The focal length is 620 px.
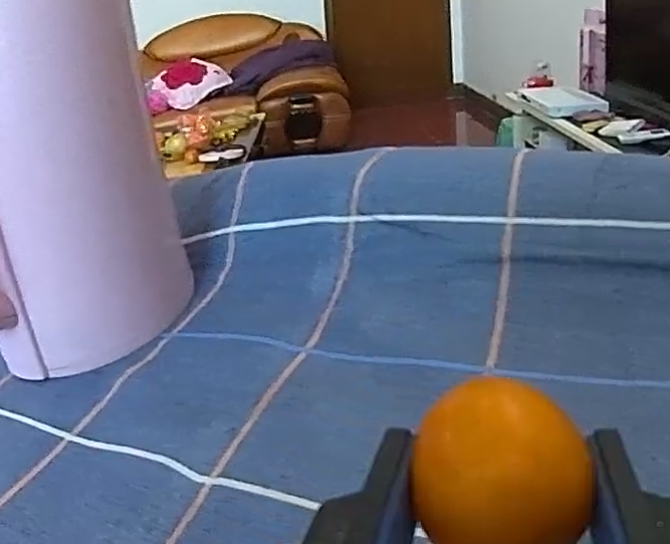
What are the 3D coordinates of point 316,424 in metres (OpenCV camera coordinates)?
(-0.009, 0.062, 0.251)

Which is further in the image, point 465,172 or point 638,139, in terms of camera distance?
point 638,139

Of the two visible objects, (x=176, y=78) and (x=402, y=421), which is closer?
(x=402, y=421)

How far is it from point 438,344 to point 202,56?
12.041ft

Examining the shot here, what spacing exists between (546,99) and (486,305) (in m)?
1.950

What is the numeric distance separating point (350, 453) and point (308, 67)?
11.173ft

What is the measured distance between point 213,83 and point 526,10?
68.64 inches

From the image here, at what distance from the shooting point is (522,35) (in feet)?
9.817

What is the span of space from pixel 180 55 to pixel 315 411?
3.729 meters

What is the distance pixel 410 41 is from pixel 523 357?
4.246 metres

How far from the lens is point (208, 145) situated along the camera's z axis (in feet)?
6.582

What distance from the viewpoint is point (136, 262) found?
333 mm

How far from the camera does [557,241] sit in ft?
0.970

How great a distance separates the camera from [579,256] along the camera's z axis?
0.289 m

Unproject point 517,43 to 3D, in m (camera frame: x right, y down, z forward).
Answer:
(0.948, -1.268, 3.109)

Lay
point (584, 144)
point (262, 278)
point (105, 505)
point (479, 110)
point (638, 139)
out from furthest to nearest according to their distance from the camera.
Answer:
point (479, 110) > point (584, 144) > point (638, 139) > point (262, 278) > point (105, 505)

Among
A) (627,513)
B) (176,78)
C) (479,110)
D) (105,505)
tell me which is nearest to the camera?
(627,513)

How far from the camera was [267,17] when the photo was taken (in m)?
3.747

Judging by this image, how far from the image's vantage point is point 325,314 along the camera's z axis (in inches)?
12.81

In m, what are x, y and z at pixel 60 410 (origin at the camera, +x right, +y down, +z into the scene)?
(-0.146, 0.067, 0.291)

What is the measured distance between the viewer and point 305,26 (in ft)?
12.288

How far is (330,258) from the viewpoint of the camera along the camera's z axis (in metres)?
0.353

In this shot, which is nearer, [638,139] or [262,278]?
[262,278]
